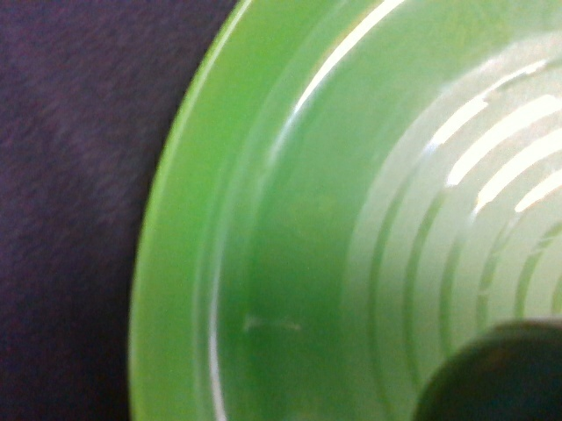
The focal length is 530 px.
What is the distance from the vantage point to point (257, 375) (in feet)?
0.34

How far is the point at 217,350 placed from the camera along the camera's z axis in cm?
10.1

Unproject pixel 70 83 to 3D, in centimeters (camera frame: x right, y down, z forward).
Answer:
(-4.2, -2.6, 10.8)

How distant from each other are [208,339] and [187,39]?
0.194 ft

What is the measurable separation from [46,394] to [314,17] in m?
0.09

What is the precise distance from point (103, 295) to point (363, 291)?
52mm

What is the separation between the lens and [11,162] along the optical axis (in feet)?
0.35

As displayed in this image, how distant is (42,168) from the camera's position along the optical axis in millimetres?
108

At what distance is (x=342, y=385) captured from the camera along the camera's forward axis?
0.11m

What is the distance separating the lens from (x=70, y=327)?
0.11m

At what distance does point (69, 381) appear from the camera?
0.352 ft

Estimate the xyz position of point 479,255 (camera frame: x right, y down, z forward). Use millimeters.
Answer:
(39, 9, 106)

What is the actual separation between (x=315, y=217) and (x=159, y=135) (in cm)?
3.5

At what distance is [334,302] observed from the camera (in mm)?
106

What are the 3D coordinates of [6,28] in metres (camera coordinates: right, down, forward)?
(-0.055, -0.037, 0.108)

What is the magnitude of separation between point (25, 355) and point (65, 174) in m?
0.04

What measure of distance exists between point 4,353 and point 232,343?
0.150 ft

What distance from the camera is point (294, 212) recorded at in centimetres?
10.6
